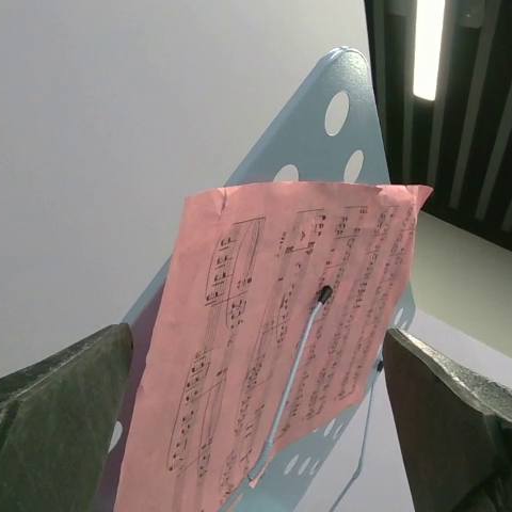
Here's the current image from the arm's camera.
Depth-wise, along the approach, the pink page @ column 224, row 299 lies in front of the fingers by 32 millimeters.
